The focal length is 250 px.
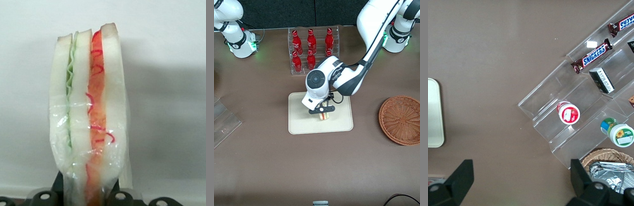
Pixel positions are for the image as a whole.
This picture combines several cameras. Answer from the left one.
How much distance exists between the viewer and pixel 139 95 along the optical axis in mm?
257

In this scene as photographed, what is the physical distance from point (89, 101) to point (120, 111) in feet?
0.065

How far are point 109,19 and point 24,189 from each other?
0.744ft

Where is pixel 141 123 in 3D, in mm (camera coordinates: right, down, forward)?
(42, 22, 267)

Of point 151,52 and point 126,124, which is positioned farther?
point 151,52

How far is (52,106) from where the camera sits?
150mm

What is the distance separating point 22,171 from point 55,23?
180mm

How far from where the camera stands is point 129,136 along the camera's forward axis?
0.274m

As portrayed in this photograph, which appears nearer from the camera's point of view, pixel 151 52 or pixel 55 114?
pixel 55 114

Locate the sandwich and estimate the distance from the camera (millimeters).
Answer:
[87,133], 139 millimeters

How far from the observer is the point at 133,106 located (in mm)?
262

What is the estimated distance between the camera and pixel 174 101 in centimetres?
25.7

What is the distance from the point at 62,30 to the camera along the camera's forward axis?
0.794 ft

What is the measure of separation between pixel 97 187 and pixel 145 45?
159 mm

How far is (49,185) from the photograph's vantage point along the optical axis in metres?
0.305

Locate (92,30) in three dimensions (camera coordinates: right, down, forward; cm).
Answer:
(-1.0, -7.1, 23.9)

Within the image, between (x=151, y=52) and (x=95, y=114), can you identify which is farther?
(x=151, y=52)

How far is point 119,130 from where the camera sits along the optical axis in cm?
13.6
